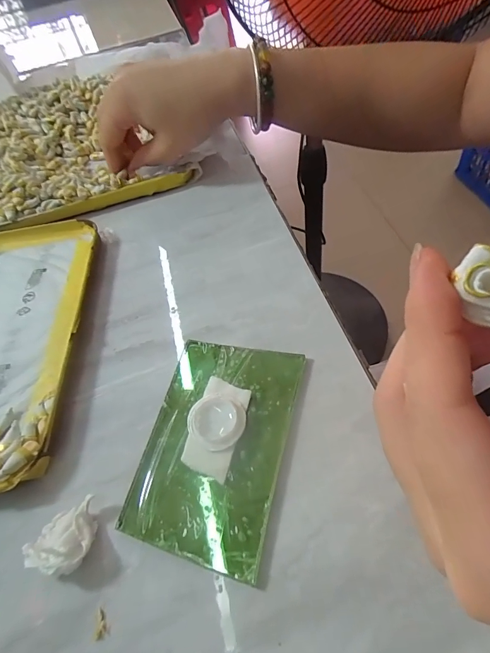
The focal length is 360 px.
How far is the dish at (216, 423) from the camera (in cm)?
17.7
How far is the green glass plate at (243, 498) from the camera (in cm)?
17.6
